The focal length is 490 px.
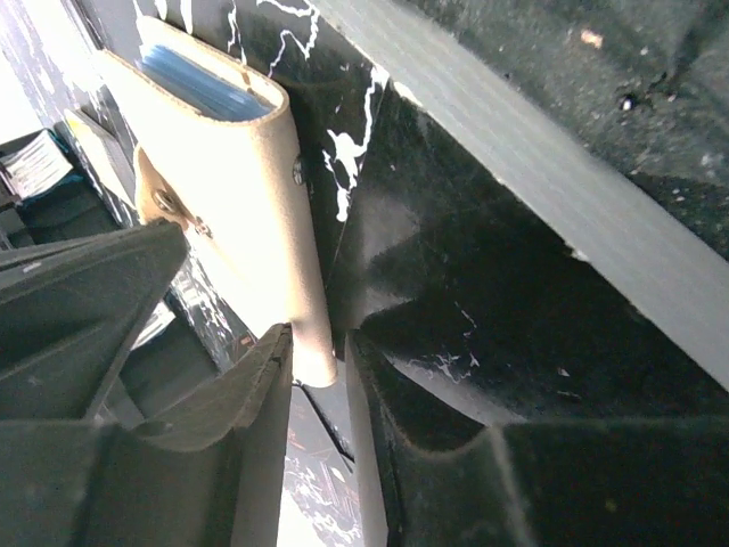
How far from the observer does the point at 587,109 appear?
0.243 ft

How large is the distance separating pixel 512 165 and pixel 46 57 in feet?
1.326

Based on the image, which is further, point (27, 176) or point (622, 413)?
point (27, 176)

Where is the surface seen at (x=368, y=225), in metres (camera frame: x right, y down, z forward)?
(0.001, -0.011, 0.109)

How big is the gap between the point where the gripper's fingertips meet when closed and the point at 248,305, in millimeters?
32

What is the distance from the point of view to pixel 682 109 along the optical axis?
6.5cm

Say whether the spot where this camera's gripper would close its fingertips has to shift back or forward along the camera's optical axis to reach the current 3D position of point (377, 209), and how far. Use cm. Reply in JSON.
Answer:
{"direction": "back", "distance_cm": 4.6}

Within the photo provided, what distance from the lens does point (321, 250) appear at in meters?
0.136

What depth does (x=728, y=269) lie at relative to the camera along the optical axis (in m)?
0.072

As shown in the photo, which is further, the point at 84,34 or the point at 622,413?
the point at 84,34

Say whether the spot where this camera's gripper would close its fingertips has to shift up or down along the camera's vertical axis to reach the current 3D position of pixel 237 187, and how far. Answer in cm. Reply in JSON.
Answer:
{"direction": "up", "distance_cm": 4.0}

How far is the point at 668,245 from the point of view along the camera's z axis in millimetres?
72

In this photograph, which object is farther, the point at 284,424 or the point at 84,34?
the point at 84,34

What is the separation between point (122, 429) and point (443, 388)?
94 mm

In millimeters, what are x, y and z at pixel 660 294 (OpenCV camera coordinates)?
(39, 3, 68)

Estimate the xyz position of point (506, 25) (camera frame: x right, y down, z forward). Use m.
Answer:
(0.021, -0.038, 0.077)

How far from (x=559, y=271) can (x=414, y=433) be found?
31 millimetres

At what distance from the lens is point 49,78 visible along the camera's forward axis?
1.265 ft

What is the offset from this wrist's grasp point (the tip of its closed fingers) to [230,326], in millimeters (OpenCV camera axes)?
(-74, 16, 169)

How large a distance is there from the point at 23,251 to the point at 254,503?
12.3cm

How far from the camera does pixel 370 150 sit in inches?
3.69

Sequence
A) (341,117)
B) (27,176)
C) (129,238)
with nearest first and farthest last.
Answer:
(341,117), (129,238), (27,176)

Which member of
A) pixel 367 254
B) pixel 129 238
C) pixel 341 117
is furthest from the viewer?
pixel 129 238

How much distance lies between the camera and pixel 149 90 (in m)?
0.115

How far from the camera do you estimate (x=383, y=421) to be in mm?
80

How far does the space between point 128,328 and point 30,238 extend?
0.499 m

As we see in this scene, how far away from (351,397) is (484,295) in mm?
74
